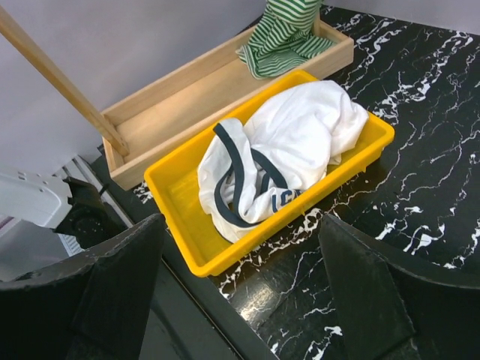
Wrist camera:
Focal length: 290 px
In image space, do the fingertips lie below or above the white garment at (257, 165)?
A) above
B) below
B)
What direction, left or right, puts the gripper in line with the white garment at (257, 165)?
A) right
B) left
A)
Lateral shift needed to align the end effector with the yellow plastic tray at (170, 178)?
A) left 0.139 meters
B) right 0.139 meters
A)
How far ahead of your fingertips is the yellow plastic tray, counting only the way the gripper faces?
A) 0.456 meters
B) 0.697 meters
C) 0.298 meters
C)
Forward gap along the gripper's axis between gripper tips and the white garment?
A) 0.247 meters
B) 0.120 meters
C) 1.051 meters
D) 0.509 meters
A)
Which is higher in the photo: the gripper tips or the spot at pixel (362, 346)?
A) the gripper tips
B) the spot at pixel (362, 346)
A)
